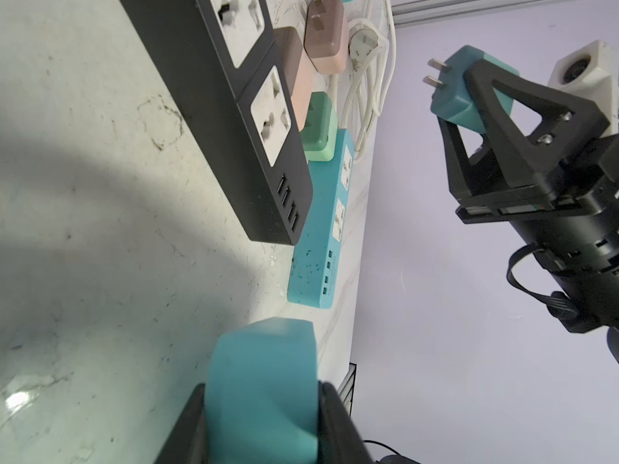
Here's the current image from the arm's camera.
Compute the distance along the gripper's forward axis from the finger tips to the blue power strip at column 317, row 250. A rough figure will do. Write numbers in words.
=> one hundred seventy-seven millimetres
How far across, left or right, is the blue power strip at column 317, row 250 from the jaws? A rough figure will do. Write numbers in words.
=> right: forty-eight millimetres
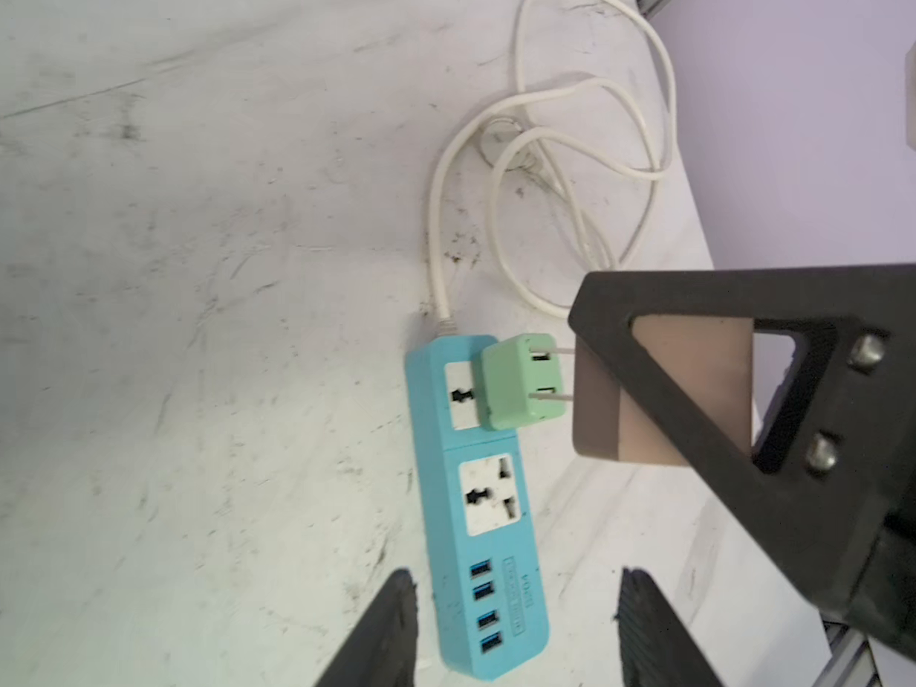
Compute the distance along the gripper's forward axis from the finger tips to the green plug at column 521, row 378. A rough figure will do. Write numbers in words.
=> one hundred forty-four millimetres
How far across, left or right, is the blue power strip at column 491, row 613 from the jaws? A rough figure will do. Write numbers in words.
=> left: sixteen millimetres
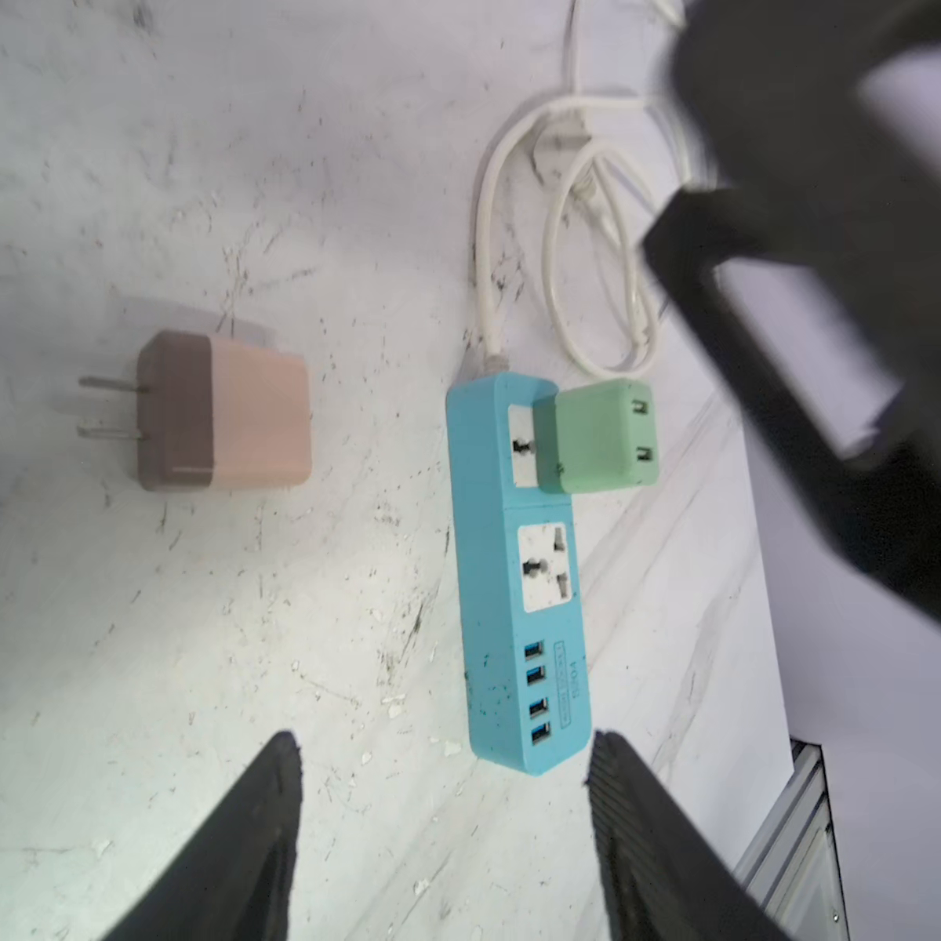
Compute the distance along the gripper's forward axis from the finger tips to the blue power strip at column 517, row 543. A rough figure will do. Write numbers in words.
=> one hundred twenty-five millimetres
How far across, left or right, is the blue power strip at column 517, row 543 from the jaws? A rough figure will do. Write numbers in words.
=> right: twenty-eight millimetres
